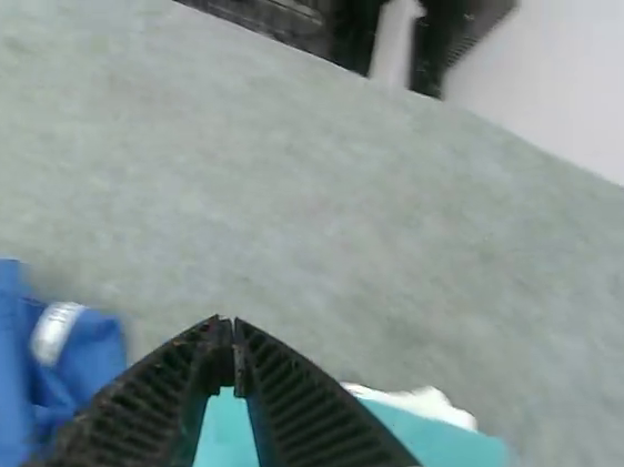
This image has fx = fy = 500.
Question: The white tag at (54, 324) less wide than 3 cm? Answer in JSON.
Answer: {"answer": true}

Question: Distance of the white tag at (54, 324) from the lens, in centimetres? Answer in JSON.
Answer: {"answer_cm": 25}

Question: The white tag at (54, 324), length end to end, in centimetres? Answer in JSON.
Answer: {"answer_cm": 3}

